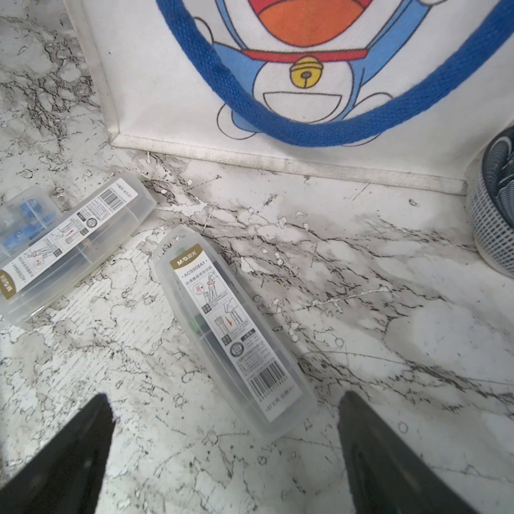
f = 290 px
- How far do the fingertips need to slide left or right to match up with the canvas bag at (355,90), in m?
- Maybe 0.081 meters to the right.
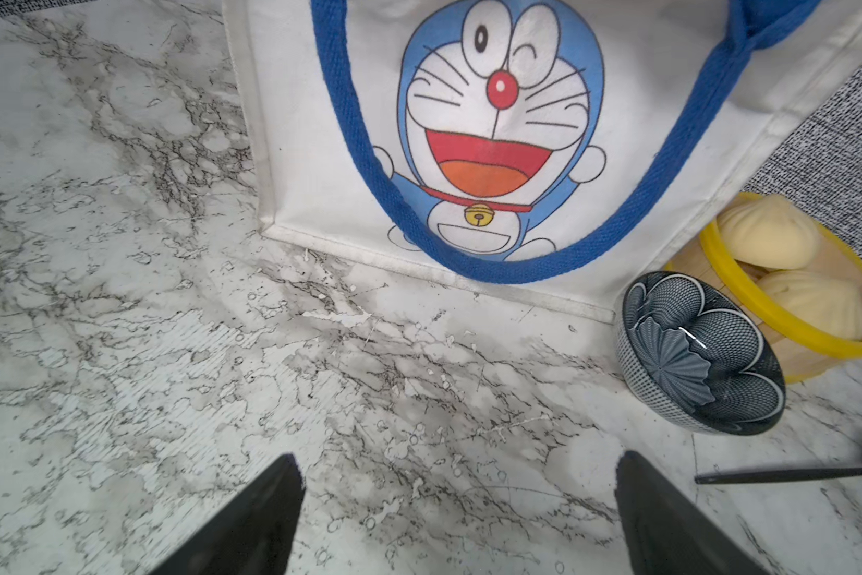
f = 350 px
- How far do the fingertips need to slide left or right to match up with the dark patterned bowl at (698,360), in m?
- Maybe 0.192 meters to the right.
